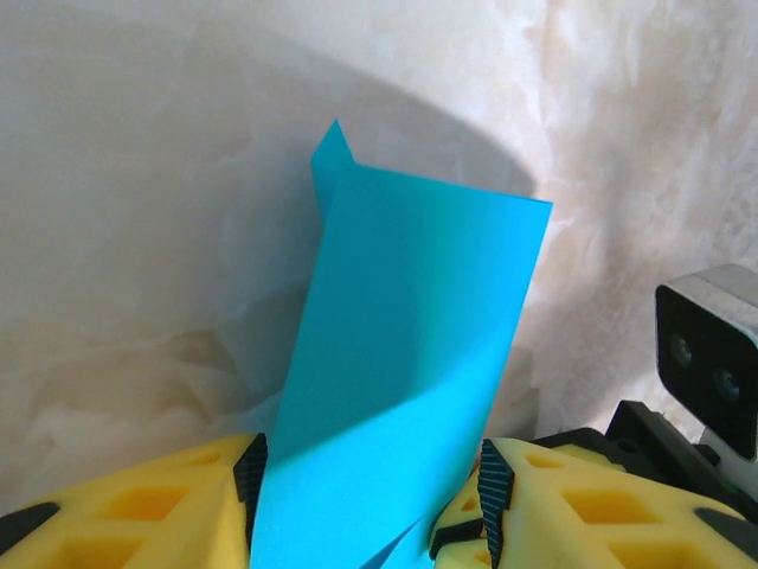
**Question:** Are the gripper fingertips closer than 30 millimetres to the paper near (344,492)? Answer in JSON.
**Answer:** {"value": true}

